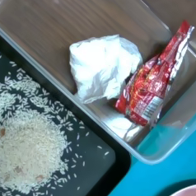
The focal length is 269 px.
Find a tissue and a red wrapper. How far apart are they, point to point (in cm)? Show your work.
Tissue: at (98, 64), depth ~ 31.2 cm
Red wrapper: at (156, 77), depth ~ 31.6 cm
Difference across the image ~ 7.0 cm
Depth difference = 31.6 - 31.2 = 0.4 cm
Distance = sqrt(difference across the image**2 + depth difference**2) = sqrt(7.0**2 + 0.4**2) = 7.0 cm
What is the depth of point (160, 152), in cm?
30.1
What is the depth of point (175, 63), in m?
0.32
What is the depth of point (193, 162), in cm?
37.3
